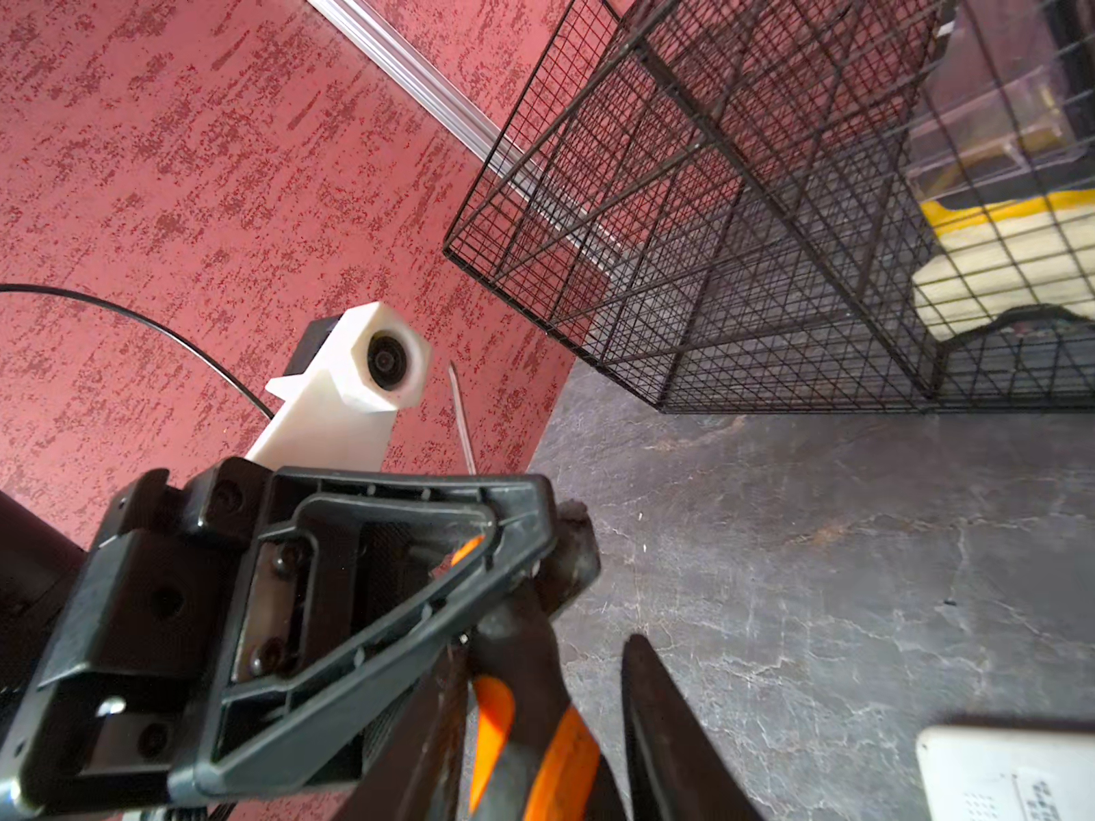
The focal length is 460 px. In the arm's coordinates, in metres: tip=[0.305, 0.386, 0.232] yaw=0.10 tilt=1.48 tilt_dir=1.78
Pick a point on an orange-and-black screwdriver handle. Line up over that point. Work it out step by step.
Orange-and-black screwdriver handle: at (543, 776)
Spot straight below the gripper: (532, 662)
Offset right in the picture ~ 0.006 m
Offset up in the picture ~ -0.020 m
Picture right, in the arm's axes = (cos(yaw), sin(yaw)) = (cos(0.10), sin(0.10)) = (0.995, 0.100)
Picture up, in the arm's axes = (-sin(yaw), cos(yaw)) = (-0.100, 0.995)
Move = offset right * picture right + offset up * picture up = 0.006 * (0.995, 0.100) + (-0.020) * (-0.100, 0.995) = (0.008, -0.019) m
Target = tip + move = (0.305, 0.386) + (0.008, -0.019) = (0.313, 0.367) m
Distance to move = sqrt(0.008**2 + (-0.019)**2) = 0.021 m
Lined up already (within 0.02 m)? 0.021 >= 0.02, so no
